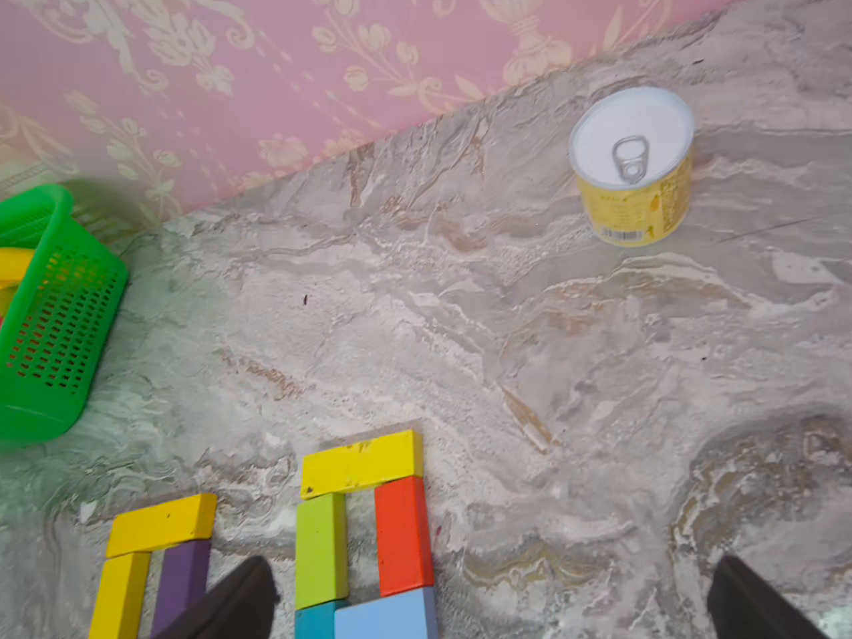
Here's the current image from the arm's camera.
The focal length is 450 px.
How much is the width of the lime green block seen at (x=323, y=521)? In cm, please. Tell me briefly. Best guess: 3.3 centimetres.
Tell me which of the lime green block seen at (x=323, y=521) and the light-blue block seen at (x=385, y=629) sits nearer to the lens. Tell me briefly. Looks like the light-blue block.
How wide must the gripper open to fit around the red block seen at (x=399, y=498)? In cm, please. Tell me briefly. 3.3 centimetres wide.
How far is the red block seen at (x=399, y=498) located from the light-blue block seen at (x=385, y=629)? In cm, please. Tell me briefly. My estimate is 6.7 centimetres.
